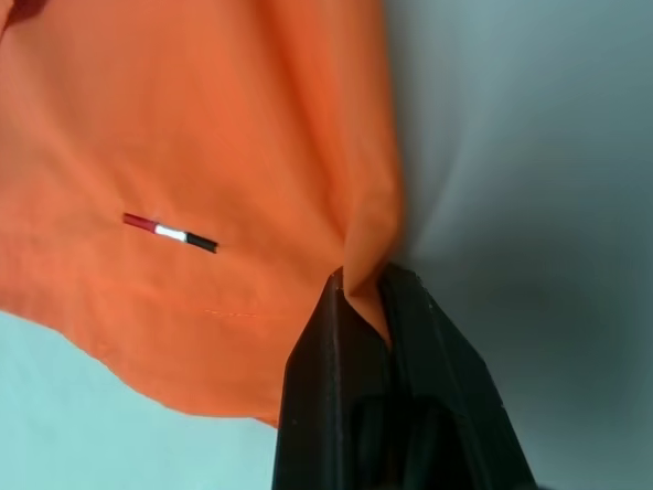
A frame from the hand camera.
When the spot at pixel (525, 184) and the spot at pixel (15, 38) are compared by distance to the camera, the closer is the spot at pixel (525, 184).
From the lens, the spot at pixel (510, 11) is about 3.2 in away.
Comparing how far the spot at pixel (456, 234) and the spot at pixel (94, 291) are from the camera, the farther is the spot at pixel (94, 291).
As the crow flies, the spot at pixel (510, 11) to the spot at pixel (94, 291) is 5.6 in.
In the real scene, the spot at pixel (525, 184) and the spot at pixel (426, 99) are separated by 1.0 in, point to point.
